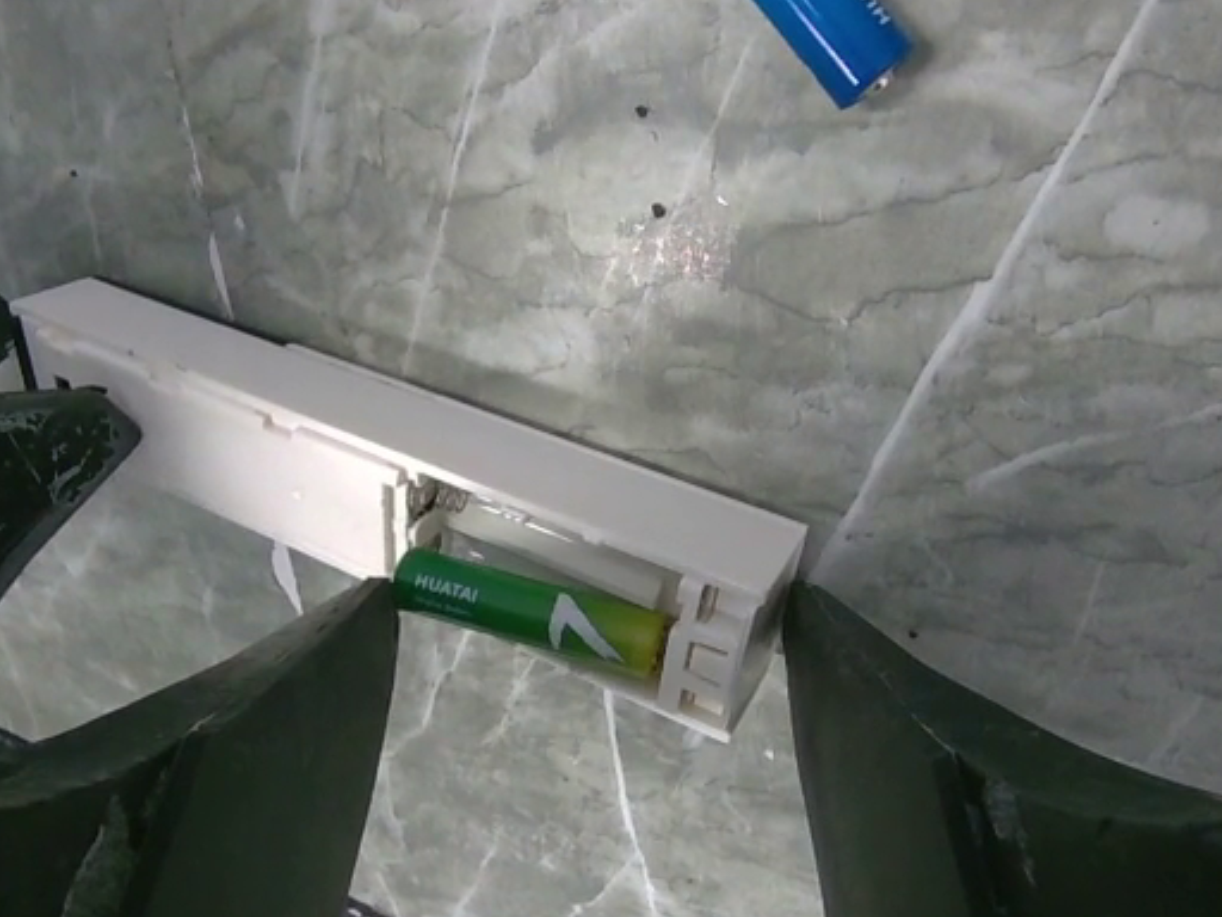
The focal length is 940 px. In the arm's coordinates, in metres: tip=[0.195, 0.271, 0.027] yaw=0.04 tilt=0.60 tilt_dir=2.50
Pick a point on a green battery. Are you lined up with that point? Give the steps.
Green battery: at (576, 622)
Spot straight below the gripper: (589, 600)
Gap right in the image ≈ 0.003 m
Gap up in the image ≈ 0.004 m
Image right, in the arm's axes = (cos(yaw), sin(yaw)) = (cos(0.04), sin(0.04)) = (0.999, 0.040)
Image up, in the arm's axes = (-sin(yaw), cos(yaw)) = (-0.040, 0.999)
Move = gap right × image right + gap up × image up = 0.003 × (0.999, 0.040) + 0.004 × (-0.040, 0.999) = (0.003, 0.004) m
Goal = tip + move = (0.195, 0.271) + (0.003, 0.004) = (0.198, 0.275) m
Distance to move = √(0.003² + 0.004²) = 0.005 m
Lined up (within 0.02 m)? 0.005 < 0.02, so yes
